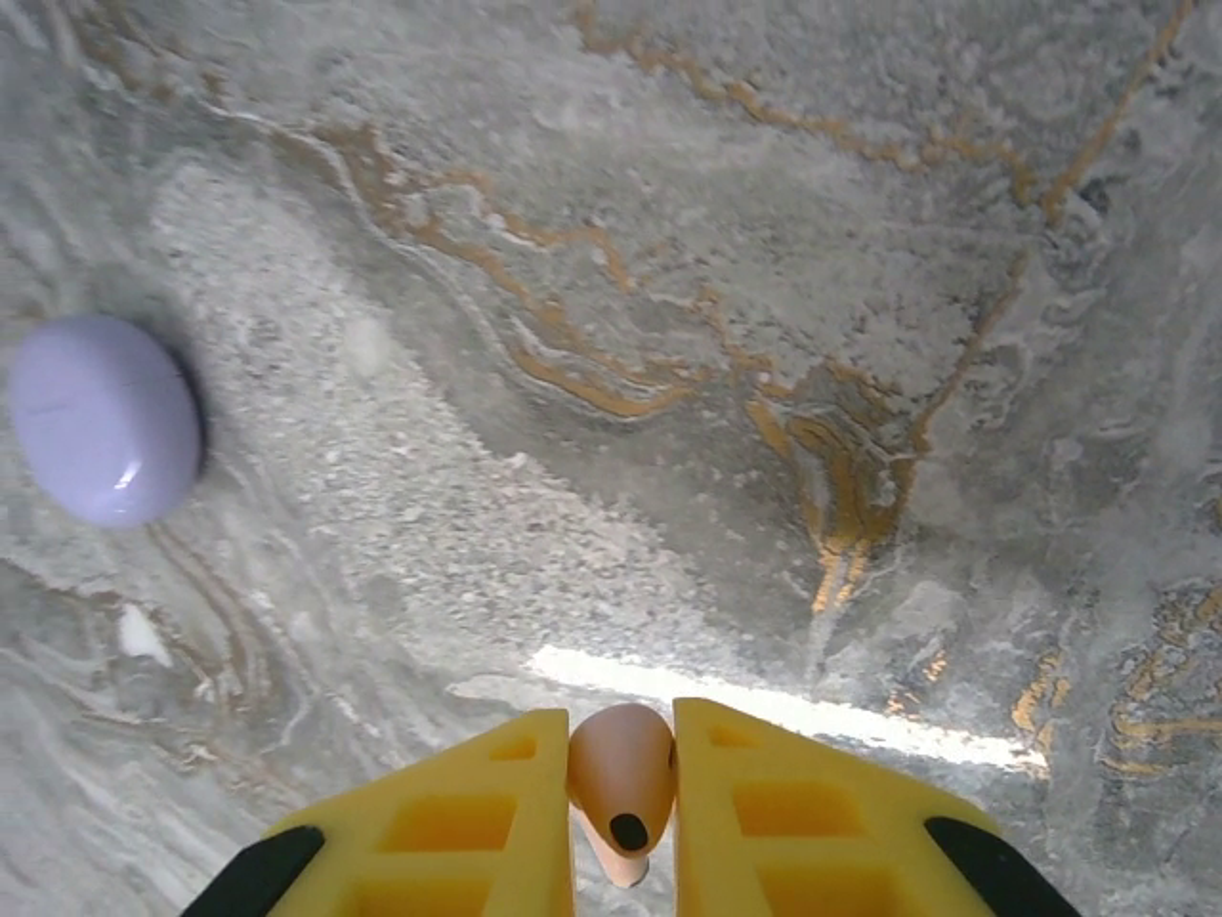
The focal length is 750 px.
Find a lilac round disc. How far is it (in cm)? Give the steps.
Location: (104, 411)
Opposite edges: (61, 319), (150, 520)
Size in pixels = sqrt((150 - 61)^2 + (520 - 319)^2) = 220 px
True size: about 4.7 cm
Distance from the camera = focal length * true size / size in pixels = 750 * 4.7 / 220 = 16.0 cm
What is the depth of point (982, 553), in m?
0.106
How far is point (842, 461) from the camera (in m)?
0.112
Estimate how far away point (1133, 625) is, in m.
0.100
